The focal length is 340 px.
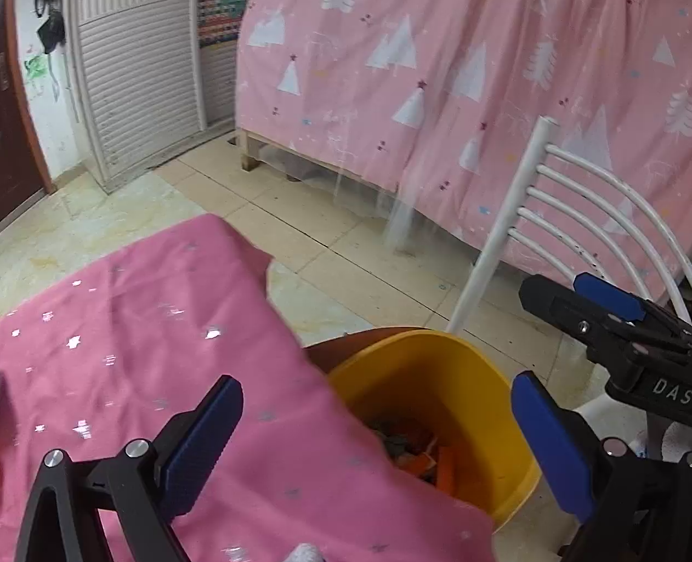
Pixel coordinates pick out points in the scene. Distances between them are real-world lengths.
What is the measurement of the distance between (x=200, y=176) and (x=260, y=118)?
1.710 feet

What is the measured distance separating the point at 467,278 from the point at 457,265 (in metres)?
0.07

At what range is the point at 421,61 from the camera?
93.0cm

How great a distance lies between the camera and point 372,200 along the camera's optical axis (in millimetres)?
1345

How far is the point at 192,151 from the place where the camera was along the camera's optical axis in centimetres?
187.4

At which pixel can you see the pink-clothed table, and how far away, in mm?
(164, 351), 207 mm

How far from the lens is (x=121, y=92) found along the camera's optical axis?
4.250 feet

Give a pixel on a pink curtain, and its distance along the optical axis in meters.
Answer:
(482, 49), 0.800 meters

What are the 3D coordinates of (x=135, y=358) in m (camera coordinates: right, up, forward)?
(-0.150, -0.053, 0.200)

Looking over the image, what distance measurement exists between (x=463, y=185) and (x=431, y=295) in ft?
1.39

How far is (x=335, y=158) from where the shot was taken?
1.30 m

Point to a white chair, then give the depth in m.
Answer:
(565, 208), 0.364 m

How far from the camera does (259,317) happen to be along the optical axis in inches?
9.13

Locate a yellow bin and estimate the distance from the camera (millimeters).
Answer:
(444,367), 388 millimeters

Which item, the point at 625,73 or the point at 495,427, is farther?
the point at 625,73

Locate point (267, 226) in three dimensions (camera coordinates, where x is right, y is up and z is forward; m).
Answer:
(-0.343, 0.237, 1.425)

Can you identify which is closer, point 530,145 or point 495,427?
point 495,427

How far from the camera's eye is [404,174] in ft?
3.73

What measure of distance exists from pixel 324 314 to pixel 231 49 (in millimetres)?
1839

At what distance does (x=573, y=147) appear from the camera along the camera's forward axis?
0.81 m

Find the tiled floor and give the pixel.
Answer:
(318, 240)
